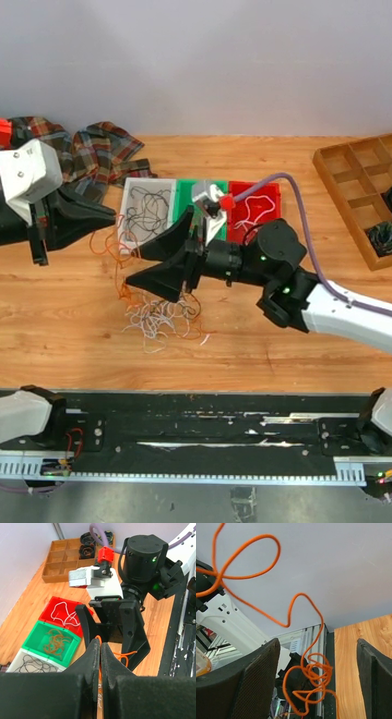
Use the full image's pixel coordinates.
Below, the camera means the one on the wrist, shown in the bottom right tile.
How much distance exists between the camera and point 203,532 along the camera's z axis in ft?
2.020

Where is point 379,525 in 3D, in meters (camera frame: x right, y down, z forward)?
(0.240, -0.268, 0.512)

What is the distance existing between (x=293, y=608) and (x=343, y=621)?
19.5 centimetres

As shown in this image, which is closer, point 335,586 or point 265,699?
point 265,699

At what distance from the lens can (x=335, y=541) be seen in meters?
0.563

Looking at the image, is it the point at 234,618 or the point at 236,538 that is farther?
the point at 236,538

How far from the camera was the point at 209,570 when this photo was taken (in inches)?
15.30

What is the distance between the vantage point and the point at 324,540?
0.566 metres

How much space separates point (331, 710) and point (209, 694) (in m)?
0.464

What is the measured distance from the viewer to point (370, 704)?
97mm

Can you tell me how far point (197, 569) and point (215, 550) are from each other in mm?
298

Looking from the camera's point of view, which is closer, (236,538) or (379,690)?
(379,690)

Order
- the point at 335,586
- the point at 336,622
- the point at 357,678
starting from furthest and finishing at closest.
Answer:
the point at 336,622 → the point at 335,586 → the point at 357,678

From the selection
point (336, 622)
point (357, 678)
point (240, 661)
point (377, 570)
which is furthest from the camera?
point (336, 622)

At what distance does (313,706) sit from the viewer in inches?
19.05

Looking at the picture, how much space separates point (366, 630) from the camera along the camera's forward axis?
616mm

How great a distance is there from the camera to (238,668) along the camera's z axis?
0.092m

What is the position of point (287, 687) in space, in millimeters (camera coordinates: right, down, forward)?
(-12, 138, 417)

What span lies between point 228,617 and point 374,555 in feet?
1.473

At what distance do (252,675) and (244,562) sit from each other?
0.611m

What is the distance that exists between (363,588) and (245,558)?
39.1 cm

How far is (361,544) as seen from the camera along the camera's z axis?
0.551 meters

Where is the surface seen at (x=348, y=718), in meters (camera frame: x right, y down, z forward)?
(0.123, 0.220, 0.430)
